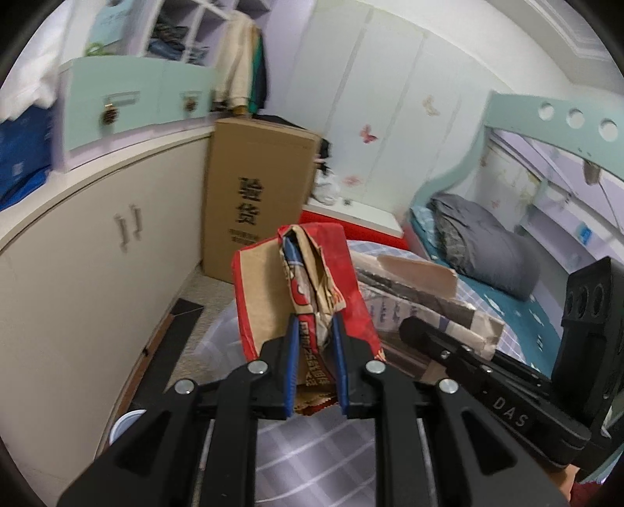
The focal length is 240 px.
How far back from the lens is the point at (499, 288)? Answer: approximately 1174 mm
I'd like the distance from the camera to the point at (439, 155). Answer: approximately 1433 mm
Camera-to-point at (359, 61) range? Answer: approximately 1128 mm
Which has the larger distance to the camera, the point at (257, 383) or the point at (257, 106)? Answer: the point at (257, 106)
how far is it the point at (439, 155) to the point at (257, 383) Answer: approximately 1826 mm
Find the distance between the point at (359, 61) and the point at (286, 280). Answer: approximately 1658 mm
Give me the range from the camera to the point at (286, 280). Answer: approximately 135 mm
